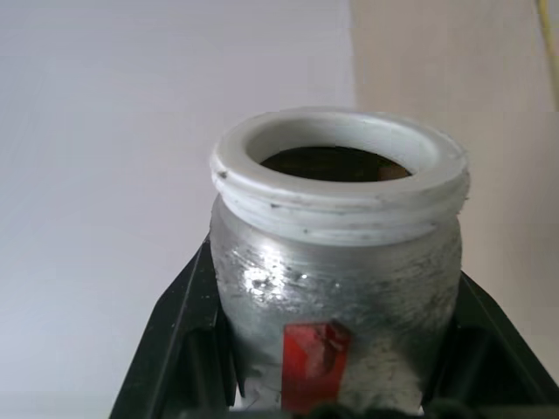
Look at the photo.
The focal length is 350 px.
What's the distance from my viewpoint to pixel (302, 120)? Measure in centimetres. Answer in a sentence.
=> The depth of pixel (302, 120) is 6.5 centimetres.
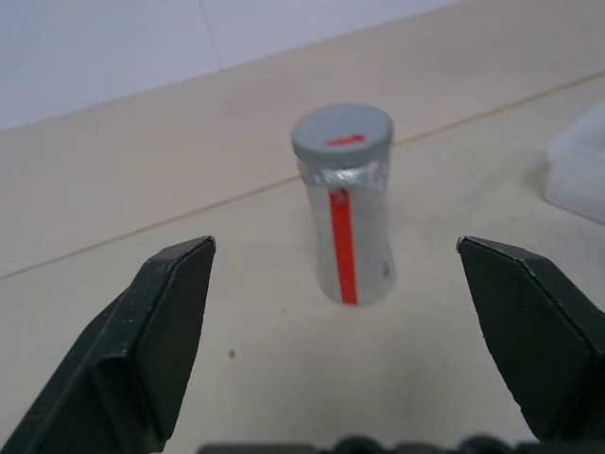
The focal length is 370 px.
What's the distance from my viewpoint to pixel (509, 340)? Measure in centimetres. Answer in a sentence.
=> The depth of pixel (509, 340) is 8.0 centimetres.
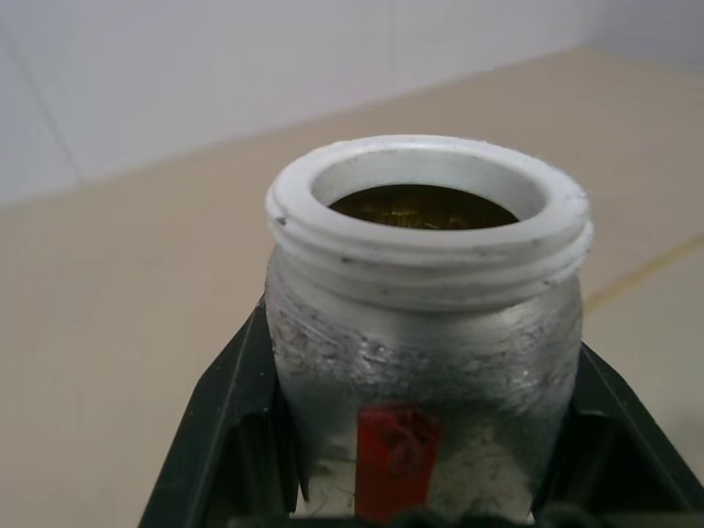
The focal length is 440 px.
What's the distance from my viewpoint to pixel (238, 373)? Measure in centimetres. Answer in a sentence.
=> The depth of pixel (238, 373) is 6.5 centimetres.
